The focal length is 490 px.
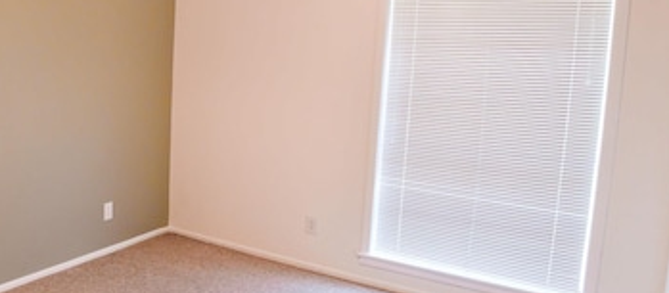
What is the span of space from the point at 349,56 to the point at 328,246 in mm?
1290

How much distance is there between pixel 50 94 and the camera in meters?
3.05

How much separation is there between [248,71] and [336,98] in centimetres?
75

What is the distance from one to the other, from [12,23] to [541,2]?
9.79 ft

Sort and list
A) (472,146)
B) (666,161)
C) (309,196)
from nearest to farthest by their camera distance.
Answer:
(666,161) < (472,146) < (309,196)

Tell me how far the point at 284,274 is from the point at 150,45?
1947 mm

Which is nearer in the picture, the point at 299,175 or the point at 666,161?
the point at 666,161

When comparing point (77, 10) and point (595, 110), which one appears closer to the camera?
point (595, 110)

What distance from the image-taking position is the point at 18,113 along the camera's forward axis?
2.90m

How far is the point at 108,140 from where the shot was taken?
137 inches

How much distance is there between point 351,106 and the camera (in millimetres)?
3171

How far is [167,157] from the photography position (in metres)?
3.96

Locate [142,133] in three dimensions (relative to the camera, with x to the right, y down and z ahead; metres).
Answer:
(-1.46, -0.11, 3.71)

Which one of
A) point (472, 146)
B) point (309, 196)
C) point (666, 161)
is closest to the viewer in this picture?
point (666, 161)

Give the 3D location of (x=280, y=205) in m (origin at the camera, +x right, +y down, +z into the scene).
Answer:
(-0.39, 0.42, 3.54)

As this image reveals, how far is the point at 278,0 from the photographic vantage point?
3.33m

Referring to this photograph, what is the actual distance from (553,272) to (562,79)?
1.08 metres

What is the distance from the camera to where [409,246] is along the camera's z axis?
319 cm

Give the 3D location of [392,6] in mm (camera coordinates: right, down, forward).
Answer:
(351, -862, 2973)

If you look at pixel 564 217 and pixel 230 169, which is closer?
pixel 564 217

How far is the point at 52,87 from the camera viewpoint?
3.05 m

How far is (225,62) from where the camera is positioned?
362 centimetres

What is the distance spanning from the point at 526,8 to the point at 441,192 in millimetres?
1167
